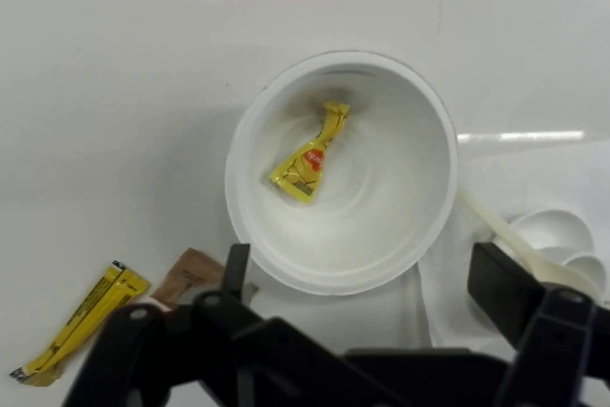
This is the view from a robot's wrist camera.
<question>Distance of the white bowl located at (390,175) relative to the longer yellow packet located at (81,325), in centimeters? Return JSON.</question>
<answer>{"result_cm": 24.8}</answer>
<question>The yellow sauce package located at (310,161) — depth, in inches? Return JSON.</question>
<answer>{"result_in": 11.7}</answer>
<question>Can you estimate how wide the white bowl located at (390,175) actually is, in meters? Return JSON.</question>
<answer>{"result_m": 0.153}</answer>
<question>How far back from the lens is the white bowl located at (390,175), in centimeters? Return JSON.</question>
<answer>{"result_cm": 31.3}</answer>
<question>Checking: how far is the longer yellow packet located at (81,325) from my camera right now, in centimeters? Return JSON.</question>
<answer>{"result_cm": 29.2}</answer>
